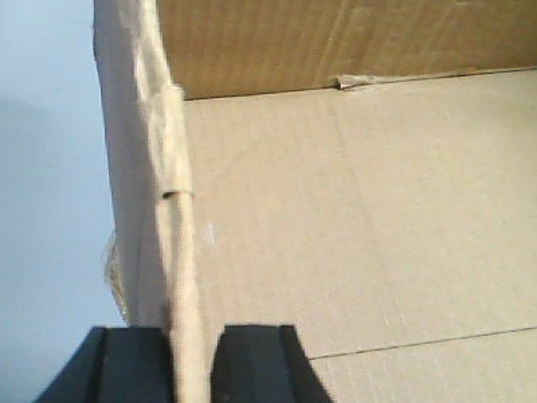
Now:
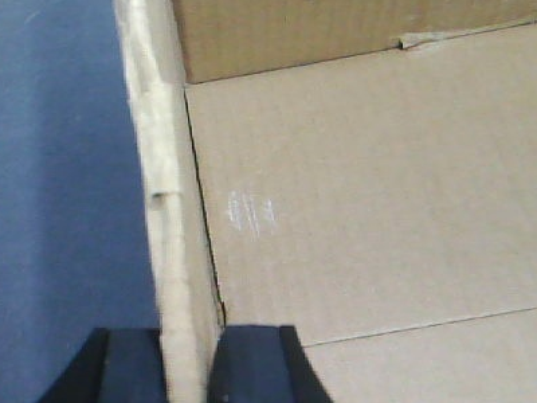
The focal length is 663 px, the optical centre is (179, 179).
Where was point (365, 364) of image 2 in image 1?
hidden
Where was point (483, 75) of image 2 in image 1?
[420, 119]
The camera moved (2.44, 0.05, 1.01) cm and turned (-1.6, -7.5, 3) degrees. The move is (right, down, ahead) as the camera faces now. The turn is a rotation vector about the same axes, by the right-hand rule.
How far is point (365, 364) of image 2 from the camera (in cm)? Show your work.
Match in image 1: hidden, so can't triangulate
Depth ≈ 27.3 cm
